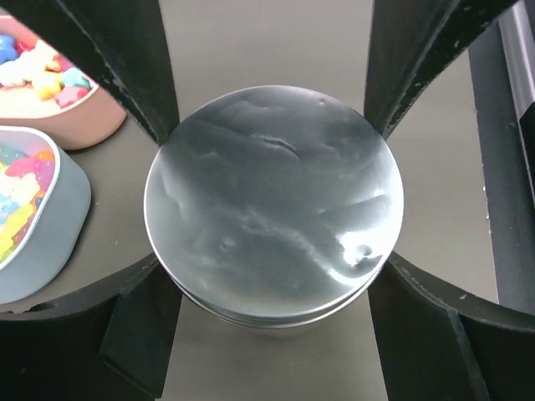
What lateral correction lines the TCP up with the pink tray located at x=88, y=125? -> Left 13 cm
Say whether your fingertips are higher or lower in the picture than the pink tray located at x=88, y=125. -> Lower
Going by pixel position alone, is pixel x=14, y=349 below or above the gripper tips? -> Below
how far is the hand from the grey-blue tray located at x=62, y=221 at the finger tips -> 13 cm
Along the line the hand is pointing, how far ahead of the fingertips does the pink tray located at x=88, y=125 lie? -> 10 cm
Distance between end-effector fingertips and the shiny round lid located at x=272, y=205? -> 5 cm
